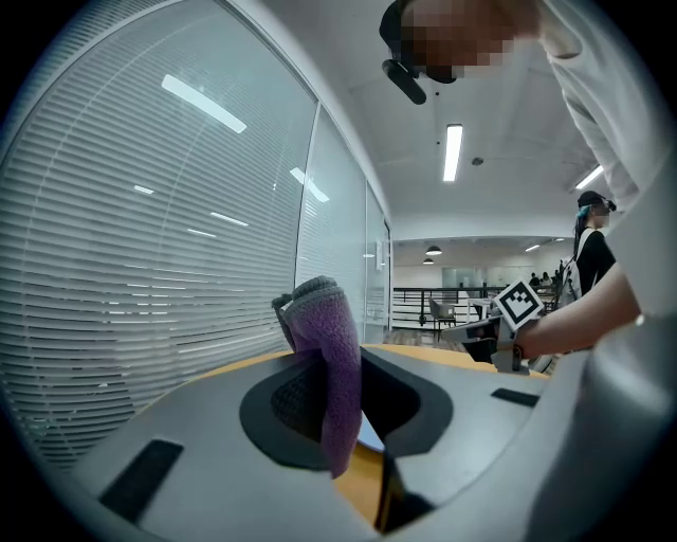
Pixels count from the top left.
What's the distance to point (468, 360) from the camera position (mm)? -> About 446 mm
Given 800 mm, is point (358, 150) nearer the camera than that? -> No
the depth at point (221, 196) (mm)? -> About 439 mm
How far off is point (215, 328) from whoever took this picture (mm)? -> About 422 mm
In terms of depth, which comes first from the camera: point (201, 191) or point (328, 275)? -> Point (201, 191)
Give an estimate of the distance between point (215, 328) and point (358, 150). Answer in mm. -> About 2147 mm
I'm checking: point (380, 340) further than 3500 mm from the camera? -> No
